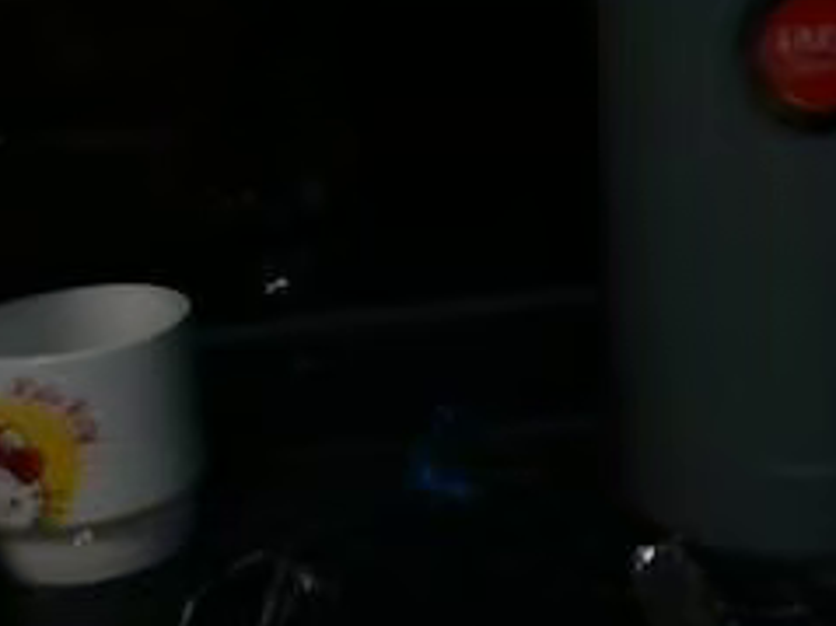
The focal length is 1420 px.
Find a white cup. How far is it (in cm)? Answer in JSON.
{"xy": [68, 382], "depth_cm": 44.4}
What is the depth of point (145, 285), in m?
0.508
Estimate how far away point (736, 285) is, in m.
0.419
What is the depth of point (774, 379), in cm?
42.5
